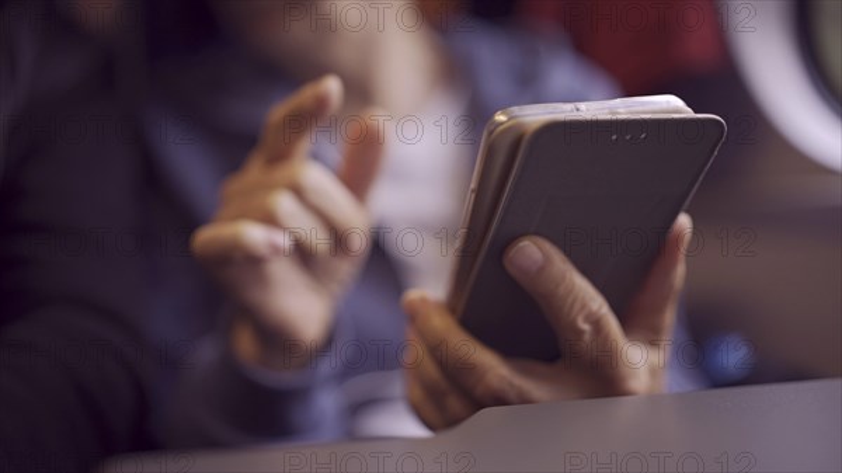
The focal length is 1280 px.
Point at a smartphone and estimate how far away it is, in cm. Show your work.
Pixel: (574, 205)
Endpoints: (453, 312), (684, 104)
Apparent span = √((684 − 453)² + (312 − 104)²) = 311 px
True span ≈ 11.7 cm
Distance = focal length × true span / apparent span = 1280 × 11.7 / 311 = 48.2 cm
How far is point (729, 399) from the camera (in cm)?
44.3
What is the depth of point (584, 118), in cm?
45.7
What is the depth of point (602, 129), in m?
0.459
